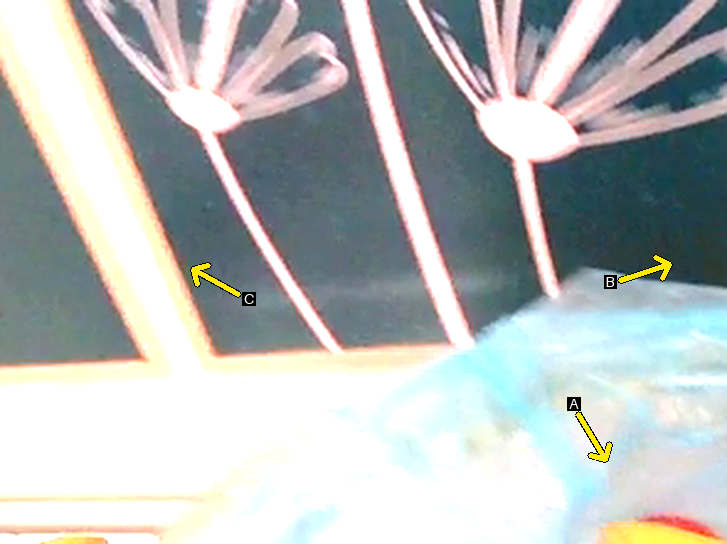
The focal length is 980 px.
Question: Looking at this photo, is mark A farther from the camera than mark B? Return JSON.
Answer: {"estimate": false}

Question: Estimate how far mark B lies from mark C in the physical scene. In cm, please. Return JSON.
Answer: {"estimate_cm": 24.3}

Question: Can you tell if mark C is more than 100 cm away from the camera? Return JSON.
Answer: {"estimate": false}

